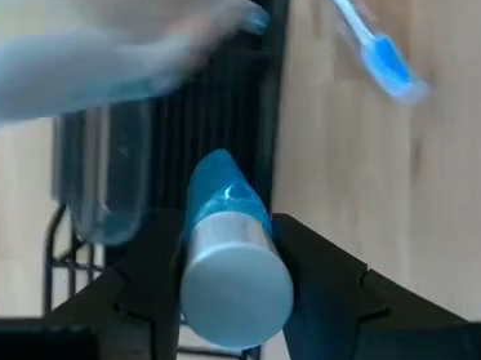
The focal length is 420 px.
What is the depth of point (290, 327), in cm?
8.8
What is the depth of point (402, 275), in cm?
22.4
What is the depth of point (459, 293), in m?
0.221
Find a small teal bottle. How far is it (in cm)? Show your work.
Location: (225, 234)
Edge pixels: (186, 250), (276, 250)
Span in the image = 276 - 186 = 90 px
Physical span ≈ 1.8 cm
Depth = focal length · physical span / span in the image = 420 · 1.8 / 90 = 8.4 cm
